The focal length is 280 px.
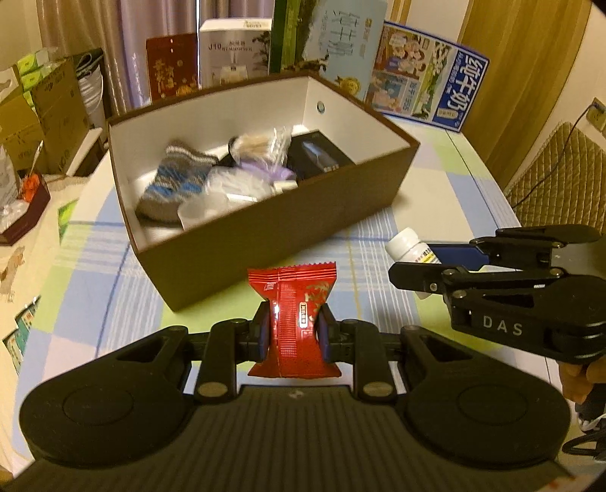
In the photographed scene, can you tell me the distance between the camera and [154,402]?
5.1 centimetres

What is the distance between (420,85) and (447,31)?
0.254 metres

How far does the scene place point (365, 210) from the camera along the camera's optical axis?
37.1 cm

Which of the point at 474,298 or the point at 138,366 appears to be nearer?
the point at 138,366

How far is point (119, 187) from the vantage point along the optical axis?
0.231 m

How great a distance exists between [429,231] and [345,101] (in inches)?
9.38

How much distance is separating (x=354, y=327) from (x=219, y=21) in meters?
0.576

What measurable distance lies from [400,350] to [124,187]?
32.2 cm

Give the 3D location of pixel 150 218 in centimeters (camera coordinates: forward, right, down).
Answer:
(33.0, -18.7, -2.8)

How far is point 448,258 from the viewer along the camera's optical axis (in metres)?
0.176

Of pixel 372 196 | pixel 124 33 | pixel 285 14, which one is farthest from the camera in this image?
pixel 124 33

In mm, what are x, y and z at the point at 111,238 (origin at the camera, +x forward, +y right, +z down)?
(323, -248, -1)

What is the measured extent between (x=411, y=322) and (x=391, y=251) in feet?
0.532

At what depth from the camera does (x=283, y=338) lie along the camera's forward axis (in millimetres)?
131

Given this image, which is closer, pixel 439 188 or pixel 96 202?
pixel 96 202

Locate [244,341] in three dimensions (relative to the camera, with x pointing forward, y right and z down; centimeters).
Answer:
(9.9, -1.9, 3.8)

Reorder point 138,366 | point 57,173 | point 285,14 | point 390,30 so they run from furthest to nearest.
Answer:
1. point 57,173
2. point 390,30
3. point 285,14
4. point 138,366

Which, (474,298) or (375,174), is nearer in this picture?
(474,298)

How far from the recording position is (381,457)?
0.128 ft

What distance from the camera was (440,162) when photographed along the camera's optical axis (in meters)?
0.511

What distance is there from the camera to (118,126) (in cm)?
30.9

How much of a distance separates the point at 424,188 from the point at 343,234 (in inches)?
7.87

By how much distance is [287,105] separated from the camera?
462 millimetres
